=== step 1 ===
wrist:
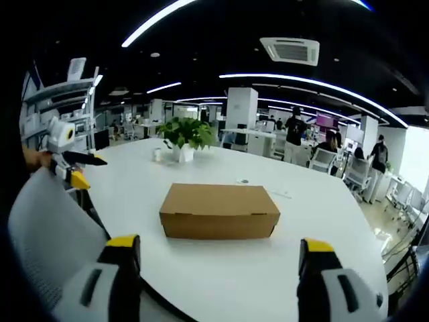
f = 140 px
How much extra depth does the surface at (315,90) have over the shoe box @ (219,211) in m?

approximately 3.38 m

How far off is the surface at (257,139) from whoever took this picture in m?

approximately 3.26 m

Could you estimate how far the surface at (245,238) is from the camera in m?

approximately 0.35 m

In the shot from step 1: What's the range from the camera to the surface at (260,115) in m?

approximately 6.11 m

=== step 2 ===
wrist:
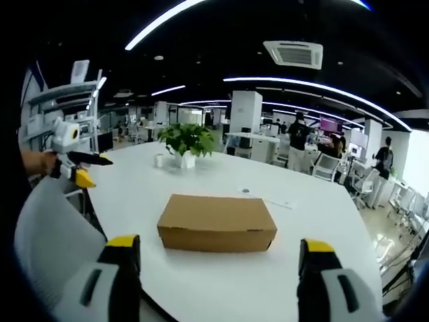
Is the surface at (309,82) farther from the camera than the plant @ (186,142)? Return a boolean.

true

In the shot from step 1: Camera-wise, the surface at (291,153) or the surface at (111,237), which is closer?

the surface at (111,237)

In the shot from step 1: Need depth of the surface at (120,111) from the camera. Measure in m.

approximately 4.94 m

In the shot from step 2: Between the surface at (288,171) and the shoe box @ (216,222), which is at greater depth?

the surface at (288,171)

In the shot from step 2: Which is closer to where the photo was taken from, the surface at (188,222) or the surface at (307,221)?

the surface at (188,222)

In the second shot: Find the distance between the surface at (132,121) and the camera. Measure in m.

approximately 5.52 m

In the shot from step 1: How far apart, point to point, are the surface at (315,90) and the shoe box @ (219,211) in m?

approximately 5.85 m

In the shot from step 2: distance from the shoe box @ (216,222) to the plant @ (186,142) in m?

approximately 0.61 m

